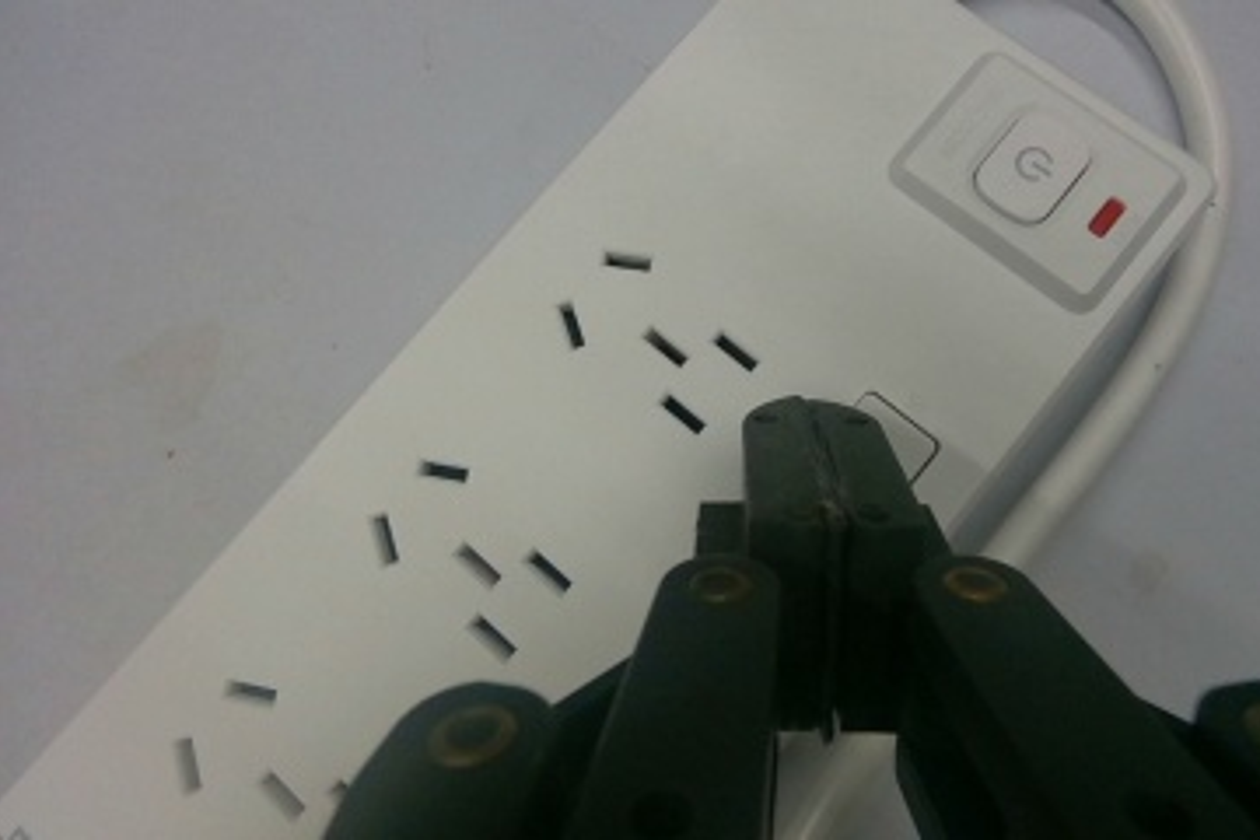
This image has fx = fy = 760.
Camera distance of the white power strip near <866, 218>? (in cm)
About 12.2 cm from the camera.
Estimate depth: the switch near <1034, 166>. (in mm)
118 mm.
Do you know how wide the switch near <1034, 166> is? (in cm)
1.4 cm wide.
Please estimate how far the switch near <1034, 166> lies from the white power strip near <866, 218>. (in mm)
Around 27 mm.
